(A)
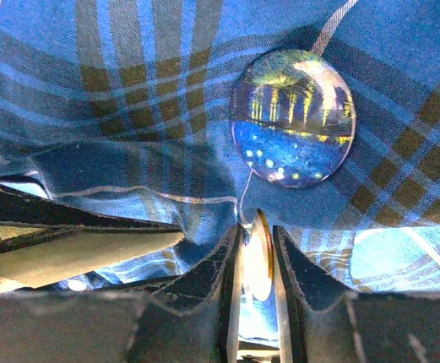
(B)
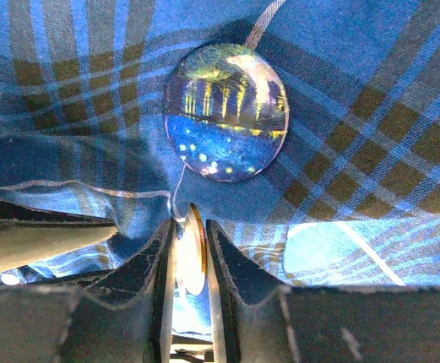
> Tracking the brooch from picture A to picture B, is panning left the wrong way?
No
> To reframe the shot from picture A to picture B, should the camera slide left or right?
Right
